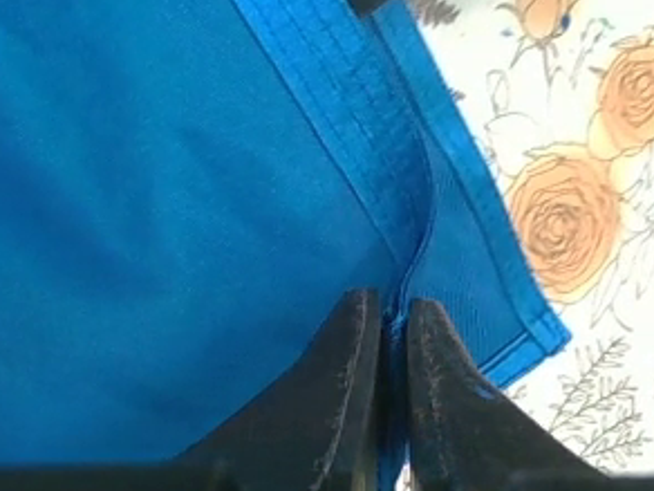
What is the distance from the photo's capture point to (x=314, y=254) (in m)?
0.190

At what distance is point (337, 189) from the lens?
187 mm

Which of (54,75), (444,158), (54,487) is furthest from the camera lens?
(444,158)

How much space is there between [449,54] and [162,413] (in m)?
0.102

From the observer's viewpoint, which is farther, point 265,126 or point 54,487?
point 265,126

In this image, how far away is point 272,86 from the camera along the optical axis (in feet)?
0.582

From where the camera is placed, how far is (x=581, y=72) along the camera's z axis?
218mm

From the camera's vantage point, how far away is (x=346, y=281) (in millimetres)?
195

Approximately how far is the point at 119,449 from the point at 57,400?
1.8cm

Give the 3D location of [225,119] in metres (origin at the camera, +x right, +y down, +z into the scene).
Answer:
(-0.020, -0.025, 0.177)

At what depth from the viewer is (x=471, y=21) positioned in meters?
0.203

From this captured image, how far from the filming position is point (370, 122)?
0.184 metres

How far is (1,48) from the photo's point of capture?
0.163 metres

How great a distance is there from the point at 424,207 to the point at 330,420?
0.109 m

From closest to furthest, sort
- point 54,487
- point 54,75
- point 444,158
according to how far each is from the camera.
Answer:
1. point 54,487
2. point 54,75
3. point 444,158

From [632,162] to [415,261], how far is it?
0.076m

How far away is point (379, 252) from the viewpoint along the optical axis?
19.5 cm

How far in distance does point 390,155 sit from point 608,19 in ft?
0.251

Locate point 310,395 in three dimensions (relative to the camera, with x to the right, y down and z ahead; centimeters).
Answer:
(-0.2, 1.7, 9.9)

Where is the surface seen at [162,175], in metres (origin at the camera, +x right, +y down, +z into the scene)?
(-0.032, -0.014, 0.177)

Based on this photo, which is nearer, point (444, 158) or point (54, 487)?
point (54, 487)

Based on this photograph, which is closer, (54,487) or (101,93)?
(54,487)

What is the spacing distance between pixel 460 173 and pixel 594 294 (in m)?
0.061
